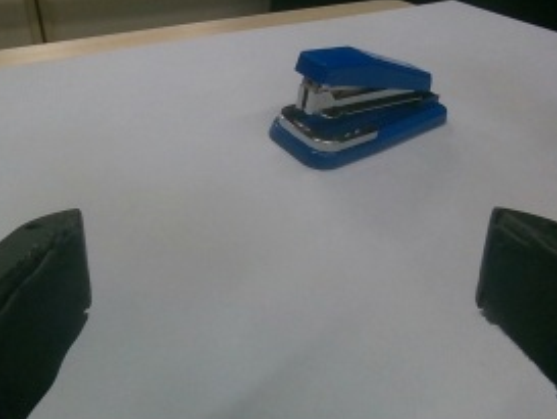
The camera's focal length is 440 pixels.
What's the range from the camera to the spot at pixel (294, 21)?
56.6 centimeters
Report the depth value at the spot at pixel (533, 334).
8.2 centimeters
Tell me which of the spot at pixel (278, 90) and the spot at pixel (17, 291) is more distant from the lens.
the spot at pixel (278, 90)
